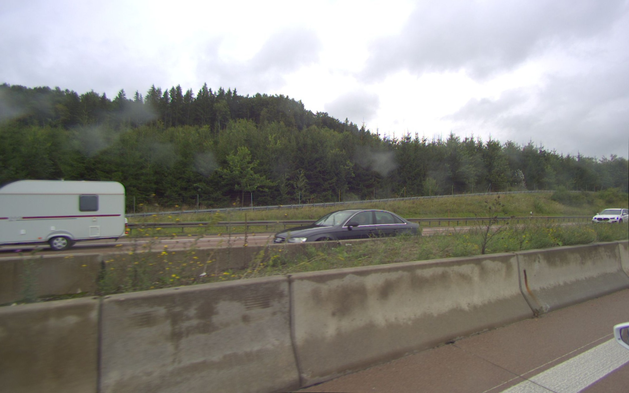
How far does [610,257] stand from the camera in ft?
20.0

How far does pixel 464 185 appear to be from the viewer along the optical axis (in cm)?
5871

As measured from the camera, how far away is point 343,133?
5433 centimetres

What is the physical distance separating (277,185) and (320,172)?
6238 millimetres

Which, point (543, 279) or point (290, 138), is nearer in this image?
point (543, 279)

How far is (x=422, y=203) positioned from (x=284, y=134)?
22.2 meters

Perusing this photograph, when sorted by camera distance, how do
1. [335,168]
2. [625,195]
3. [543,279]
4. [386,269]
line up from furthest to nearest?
[625,195], [335,168], [543,279], [386,269]

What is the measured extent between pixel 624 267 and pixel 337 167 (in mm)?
36607

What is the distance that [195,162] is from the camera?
36.2 metres

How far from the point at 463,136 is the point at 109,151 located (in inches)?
2334

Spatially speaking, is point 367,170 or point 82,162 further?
point 367,170

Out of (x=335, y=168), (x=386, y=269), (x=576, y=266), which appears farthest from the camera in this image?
(x=335, y=168)

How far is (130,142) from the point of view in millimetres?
33774

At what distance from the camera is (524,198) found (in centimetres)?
5164

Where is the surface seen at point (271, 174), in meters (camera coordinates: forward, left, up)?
(38.86, 5.43, 2.82)

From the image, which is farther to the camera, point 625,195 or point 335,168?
point 625,195

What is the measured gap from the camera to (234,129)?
164 ft

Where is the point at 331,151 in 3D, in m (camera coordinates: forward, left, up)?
(42.87, -1.97, 6.05)

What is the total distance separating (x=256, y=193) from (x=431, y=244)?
3377cm

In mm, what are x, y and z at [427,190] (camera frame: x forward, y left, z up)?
(49630, -16978, 1235)

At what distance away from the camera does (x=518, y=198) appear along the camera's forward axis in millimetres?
49871

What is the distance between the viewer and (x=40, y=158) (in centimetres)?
3485

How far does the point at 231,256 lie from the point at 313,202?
29752mm
